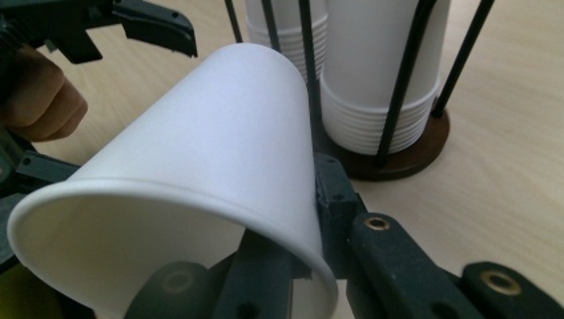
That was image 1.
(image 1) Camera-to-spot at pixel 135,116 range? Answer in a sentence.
The camera sees the spot at pixel 135,116 at a depth of 28.8 centimetres.
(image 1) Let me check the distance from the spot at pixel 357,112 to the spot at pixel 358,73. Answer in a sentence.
The Euclidean distance from the spot at pixel 357,112 to the spot at pixel 358,73 measures 2.6 centimetres.
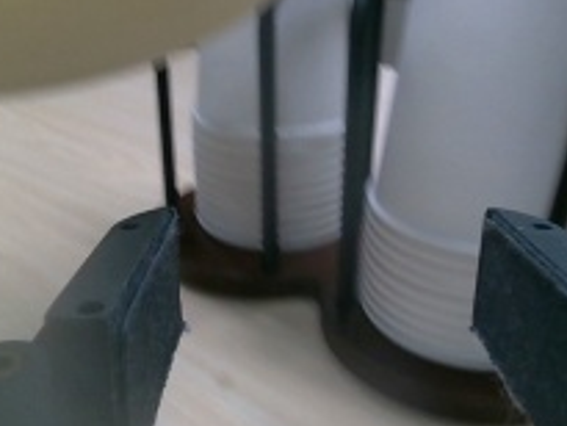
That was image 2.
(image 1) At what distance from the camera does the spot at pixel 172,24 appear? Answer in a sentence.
The camera sees the spot at pixel 172,24 at a depth of 13.9 centimetres.
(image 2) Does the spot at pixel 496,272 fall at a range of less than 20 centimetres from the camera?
Yes.
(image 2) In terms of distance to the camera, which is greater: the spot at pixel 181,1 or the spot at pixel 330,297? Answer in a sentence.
Between the spot at pixel 181,1 and the spot at pixel 330,297, the greater distance from the camera belongs to the spot at pixel 330,297.
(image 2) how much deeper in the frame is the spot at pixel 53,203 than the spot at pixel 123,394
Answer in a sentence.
The spot at pixel 53,203 sits deeper in the scene than the spot at pixel 123,394, by 25.7 centimetres.
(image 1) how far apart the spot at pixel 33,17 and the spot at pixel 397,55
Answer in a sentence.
Going straight from the spot at pixel 33,17 to the spot at pixel 397,55 covers 17.1 centimetres.
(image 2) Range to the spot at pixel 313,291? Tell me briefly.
The depth of the spot at pixel 313,291 is 24.5 centimetres.
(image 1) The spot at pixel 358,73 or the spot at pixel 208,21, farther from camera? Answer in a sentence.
Of the spot at pixel 358,73 and the spot at pixel 208,21, the one with the larger depth is the spot at pixel 208,21.
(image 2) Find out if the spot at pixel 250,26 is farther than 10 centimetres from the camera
Yes.
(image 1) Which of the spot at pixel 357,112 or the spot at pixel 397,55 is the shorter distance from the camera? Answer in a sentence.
The spot at pixel 357,112 and the spot at pixel 397,55 differ in depth, and the closer of them is the spot at pixel 397,55.
